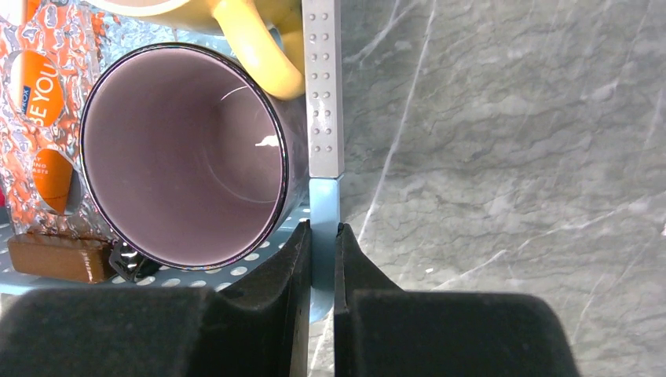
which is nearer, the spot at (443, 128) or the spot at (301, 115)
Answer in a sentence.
I'd say the spot at (301, 115).
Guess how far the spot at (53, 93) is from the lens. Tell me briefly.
Maybe 0.203 m.
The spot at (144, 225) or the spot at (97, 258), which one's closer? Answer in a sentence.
The spot at (144, 225) is nearer the lens.
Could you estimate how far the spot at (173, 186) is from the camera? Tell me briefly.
Roughly 0.166 m from the viewpoint.
